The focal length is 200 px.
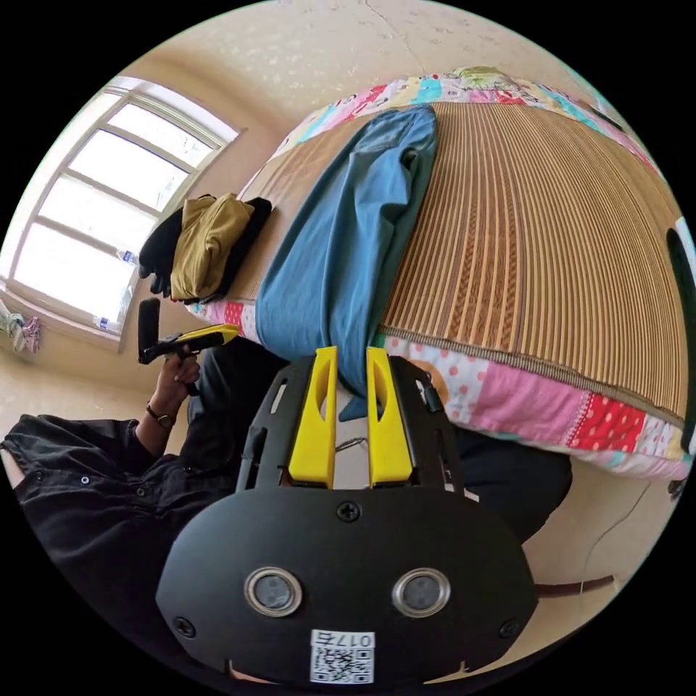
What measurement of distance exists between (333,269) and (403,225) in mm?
108

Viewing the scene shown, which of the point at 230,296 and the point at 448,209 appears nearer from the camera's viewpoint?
the point at 448,209

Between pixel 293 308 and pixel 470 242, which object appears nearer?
pixel 470 242

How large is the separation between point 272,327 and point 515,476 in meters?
0.371

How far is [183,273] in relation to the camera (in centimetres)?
38.1

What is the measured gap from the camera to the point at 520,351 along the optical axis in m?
0.139

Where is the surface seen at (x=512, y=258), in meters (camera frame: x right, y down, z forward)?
(0.172, -0.102, 0.157)

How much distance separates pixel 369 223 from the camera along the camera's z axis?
0.239 meters

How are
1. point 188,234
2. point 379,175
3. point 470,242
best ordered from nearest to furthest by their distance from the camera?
1. point 470,242
2. point 379,175
3. point 188,234

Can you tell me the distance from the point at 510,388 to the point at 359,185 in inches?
13.95

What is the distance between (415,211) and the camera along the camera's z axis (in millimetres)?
222

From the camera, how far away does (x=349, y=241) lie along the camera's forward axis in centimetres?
25.4

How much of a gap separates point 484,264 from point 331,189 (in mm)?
314

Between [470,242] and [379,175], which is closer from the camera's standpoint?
[470,242]

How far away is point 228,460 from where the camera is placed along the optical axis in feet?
1.070

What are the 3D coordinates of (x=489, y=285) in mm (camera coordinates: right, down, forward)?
(140, -71, 167)

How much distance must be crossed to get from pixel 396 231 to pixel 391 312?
0.110 m

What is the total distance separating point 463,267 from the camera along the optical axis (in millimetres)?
186

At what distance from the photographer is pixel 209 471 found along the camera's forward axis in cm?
28.3

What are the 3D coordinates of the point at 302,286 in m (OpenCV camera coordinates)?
(-0.067, -0.102, 0.283)

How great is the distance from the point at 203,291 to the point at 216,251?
0.098 m

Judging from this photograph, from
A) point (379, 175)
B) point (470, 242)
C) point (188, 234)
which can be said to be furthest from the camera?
point (188, 234)

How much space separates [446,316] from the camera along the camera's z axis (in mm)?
186
